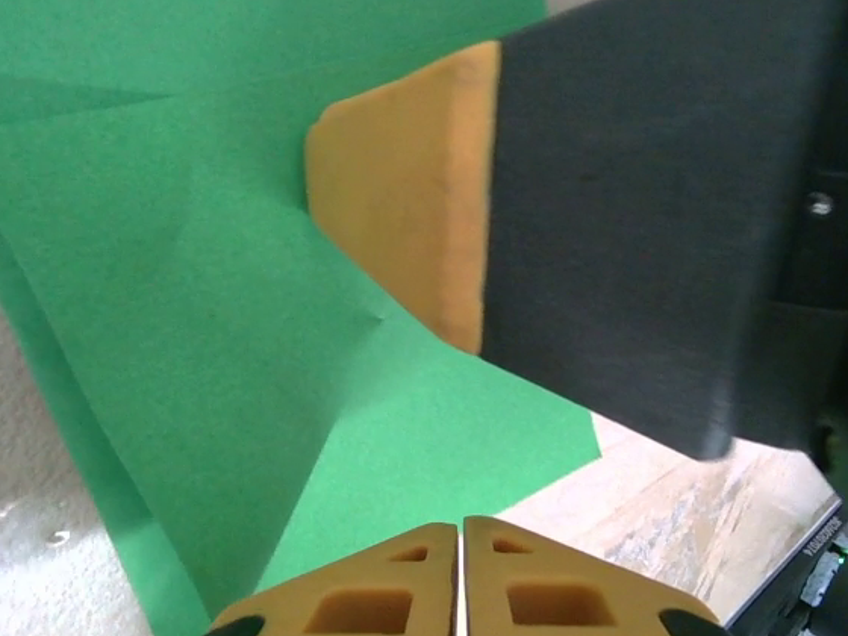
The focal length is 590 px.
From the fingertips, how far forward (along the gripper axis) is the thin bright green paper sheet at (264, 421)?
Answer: 16 mm
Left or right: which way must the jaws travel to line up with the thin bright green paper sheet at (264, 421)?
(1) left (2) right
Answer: 1
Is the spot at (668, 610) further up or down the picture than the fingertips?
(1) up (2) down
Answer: 2
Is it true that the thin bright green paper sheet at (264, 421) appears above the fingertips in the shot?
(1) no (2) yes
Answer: 2
